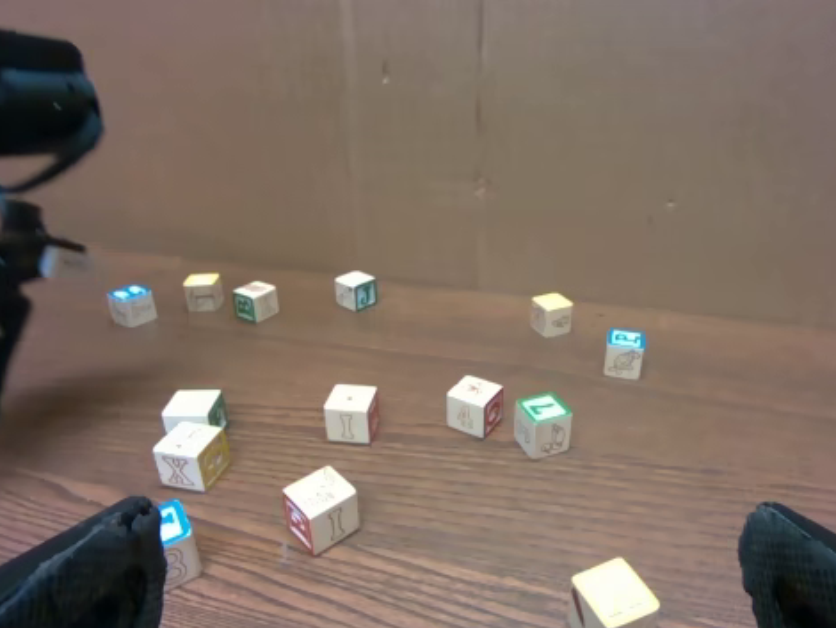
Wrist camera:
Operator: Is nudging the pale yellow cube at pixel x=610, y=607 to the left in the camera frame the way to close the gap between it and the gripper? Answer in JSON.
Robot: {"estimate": "yes"}
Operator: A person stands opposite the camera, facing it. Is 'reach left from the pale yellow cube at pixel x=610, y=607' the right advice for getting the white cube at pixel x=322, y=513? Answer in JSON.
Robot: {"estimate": "no"}
